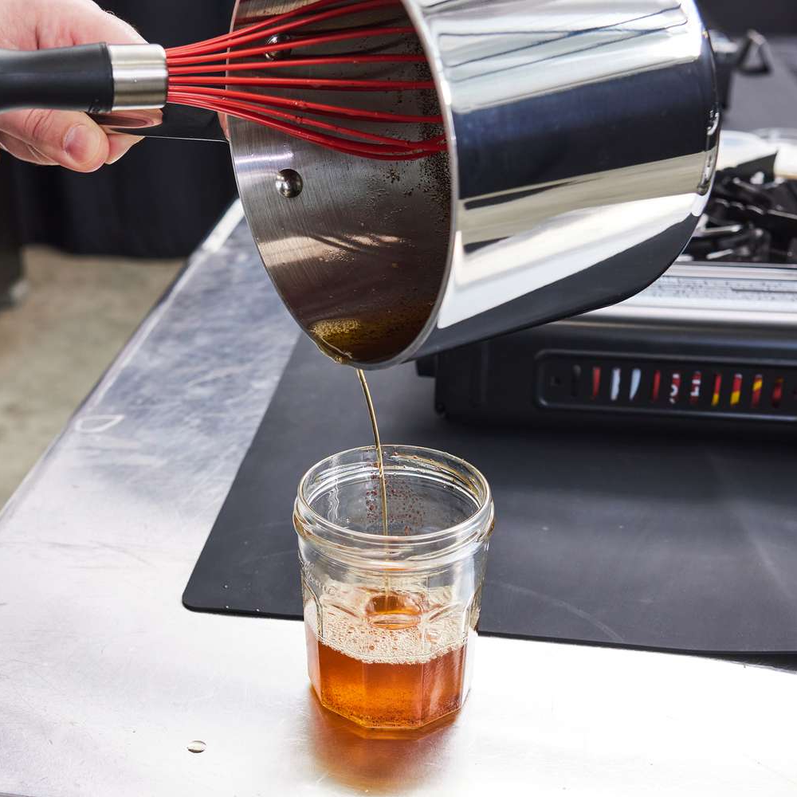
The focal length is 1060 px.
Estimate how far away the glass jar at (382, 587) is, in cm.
59.4
